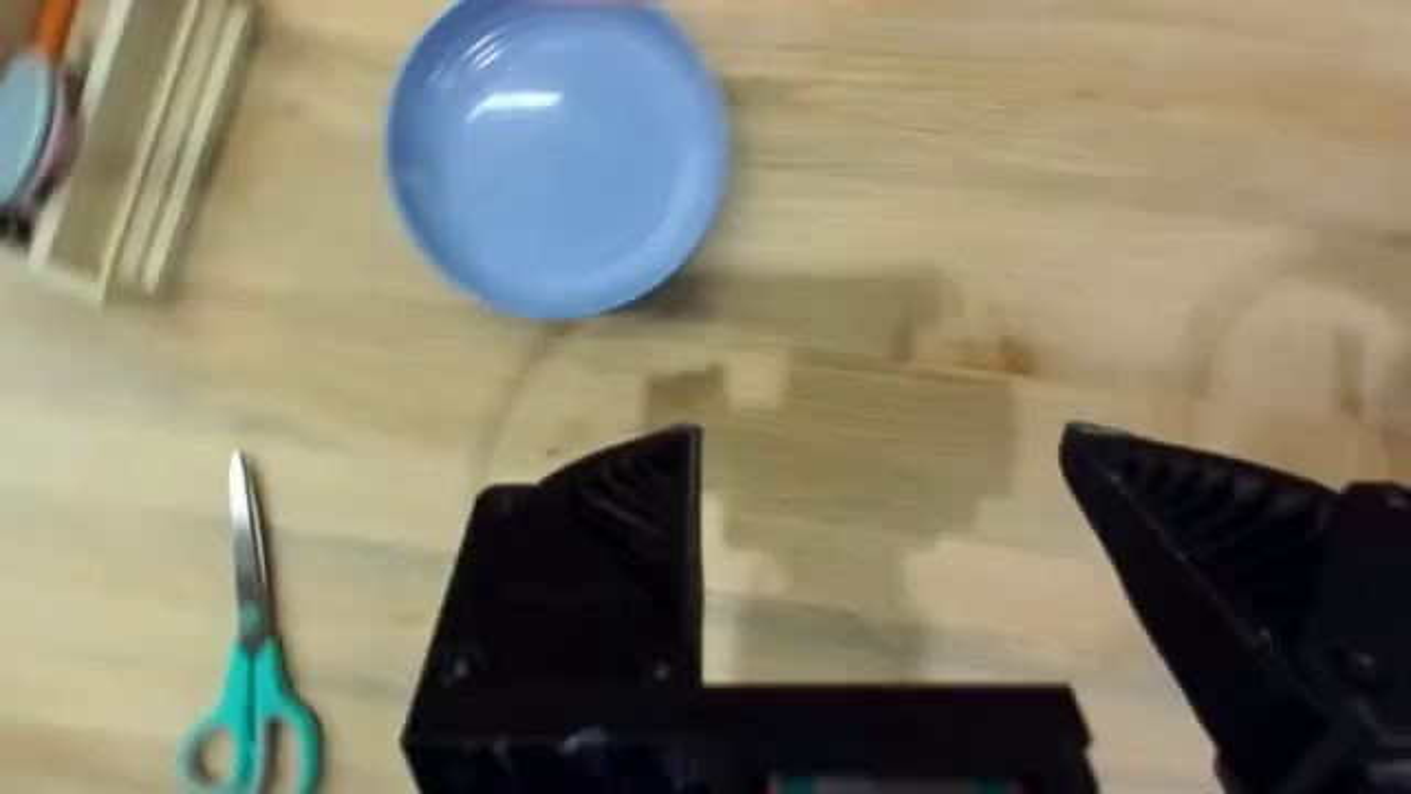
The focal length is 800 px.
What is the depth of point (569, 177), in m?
0.433
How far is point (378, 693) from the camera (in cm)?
45.4
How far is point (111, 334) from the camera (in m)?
0.455
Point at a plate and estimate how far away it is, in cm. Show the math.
Pixel: (556, 151)
Edges: (386, 159), (730, 159)
Span in pixels = 730 - 386 = 344 px
True span ~ 17.8 cm
Depth = focal length * true span / span in pixels = 800 * 17.8 / 344 = 41.4 cm
